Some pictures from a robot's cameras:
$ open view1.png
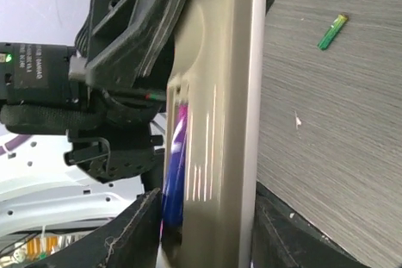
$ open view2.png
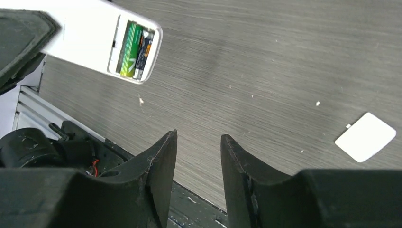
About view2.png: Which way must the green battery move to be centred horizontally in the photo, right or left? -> right
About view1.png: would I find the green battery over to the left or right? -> right
